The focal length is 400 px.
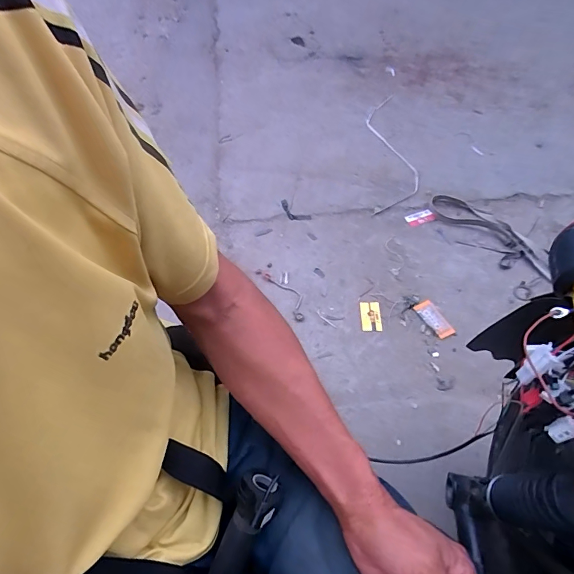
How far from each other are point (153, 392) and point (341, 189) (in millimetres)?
1098

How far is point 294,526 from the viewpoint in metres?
0.398

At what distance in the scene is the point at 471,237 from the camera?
1.162m

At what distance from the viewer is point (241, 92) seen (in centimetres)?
158.1

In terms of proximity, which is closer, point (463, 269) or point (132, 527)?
point (132, 527)

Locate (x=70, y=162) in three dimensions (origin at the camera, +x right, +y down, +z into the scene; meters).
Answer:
(-0.122, -0.070, 0.223)

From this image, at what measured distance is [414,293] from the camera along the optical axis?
1.065m

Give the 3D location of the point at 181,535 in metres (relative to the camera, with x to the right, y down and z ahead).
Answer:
(-0.106, 0.251, 0.399)

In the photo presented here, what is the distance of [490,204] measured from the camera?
1.234 meters

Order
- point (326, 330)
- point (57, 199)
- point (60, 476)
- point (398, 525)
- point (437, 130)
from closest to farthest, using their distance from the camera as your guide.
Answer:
point (57, 199) < point (60, 476) < point (398, 525) < point (326, 330) < point (437, 130)

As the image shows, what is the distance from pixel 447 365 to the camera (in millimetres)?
943

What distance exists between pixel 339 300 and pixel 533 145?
0.950m

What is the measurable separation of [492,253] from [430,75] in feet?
3.134

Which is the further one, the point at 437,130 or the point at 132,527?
the point at 437,130

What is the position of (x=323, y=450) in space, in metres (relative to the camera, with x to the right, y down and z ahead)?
(0.034, 0.152, 0.369)

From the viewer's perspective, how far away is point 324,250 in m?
1.162

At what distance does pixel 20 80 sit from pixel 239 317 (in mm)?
251

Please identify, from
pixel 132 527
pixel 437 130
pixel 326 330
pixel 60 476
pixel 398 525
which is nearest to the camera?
pixel 60 476

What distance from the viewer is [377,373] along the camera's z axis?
93.3 centimetres

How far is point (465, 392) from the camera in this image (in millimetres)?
894

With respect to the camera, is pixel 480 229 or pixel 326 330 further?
pixel 480 229

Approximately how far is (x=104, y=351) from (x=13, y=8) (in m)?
0.186

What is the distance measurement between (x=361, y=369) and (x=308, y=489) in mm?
557
